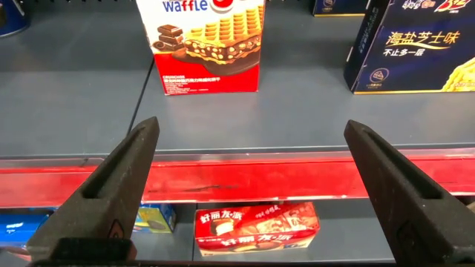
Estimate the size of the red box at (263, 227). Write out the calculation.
Actual size ≈ 23.8 cm
Edge pixels: (195, 233), (318, 224)
Apparent size = sqrt((318 - 195)^2 + (233 - 224)^2) = 123 px
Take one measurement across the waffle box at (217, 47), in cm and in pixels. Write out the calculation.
Actual size ≈ 9.7 cm
Edge pixels: (151, 47), (260, 47)
Apparent size = 260 - 151 = 109 px
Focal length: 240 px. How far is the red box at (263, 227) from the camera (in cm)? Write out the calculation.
Depth = focal length * actual size / apparent size = 240 * 23.8 / 123 = 46.4 cm
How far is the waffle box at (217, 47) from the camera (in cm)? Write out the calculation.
Depth = focal length * actual size / apparent size = 240 * 9.7 / 109 = 21.4 cm
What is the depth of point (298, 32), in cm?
34.5
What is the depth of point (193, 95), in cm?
25.6
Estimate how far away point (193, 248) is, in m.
0.54
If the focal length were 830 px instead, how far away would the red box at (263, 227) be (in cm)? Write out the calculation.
Depth = focal length * actual size / apparent size = 830 * 23.8 / 123 = 160.6 cm
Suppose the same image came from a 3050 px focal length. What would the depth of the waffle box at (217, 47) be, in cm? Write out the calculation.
Depth = focal length * actual size / apparent size = 3050 * 9.7 / 109 = 271.4 cm
